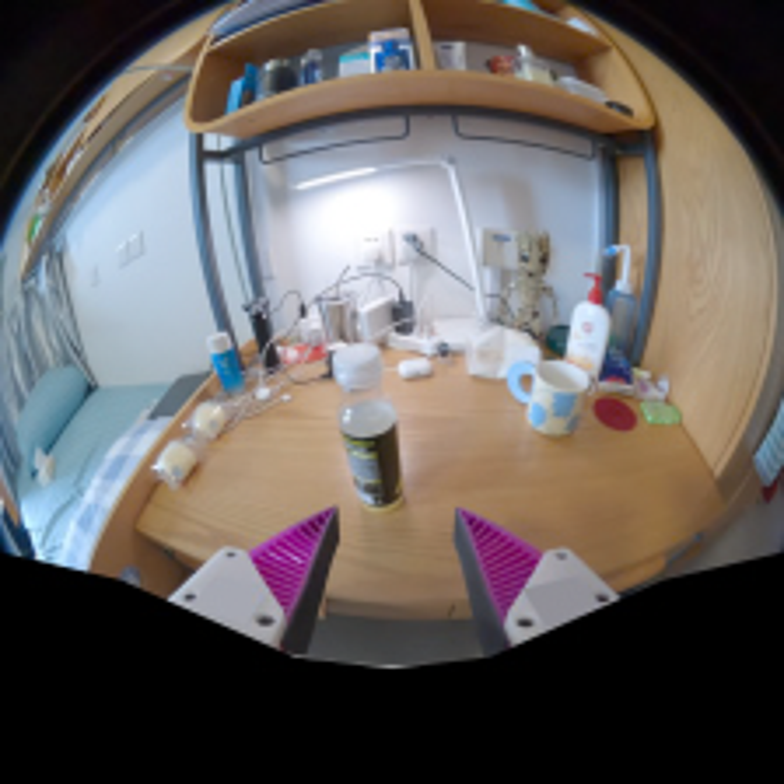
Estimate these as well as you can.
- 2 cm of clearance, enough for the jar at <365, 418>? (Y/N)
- N.
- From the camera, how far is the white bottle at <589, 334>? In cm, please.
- ~45.4 cm.
